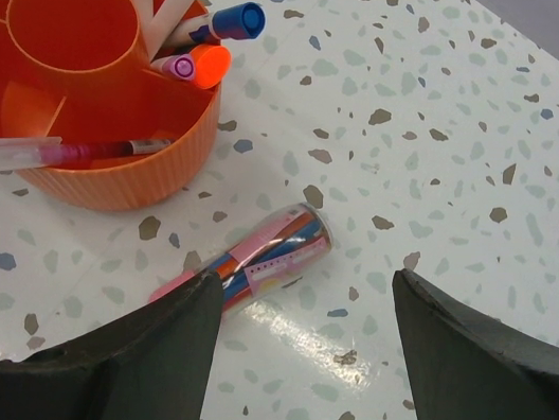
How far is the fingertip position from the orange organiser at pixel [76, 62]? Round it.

0.22 m

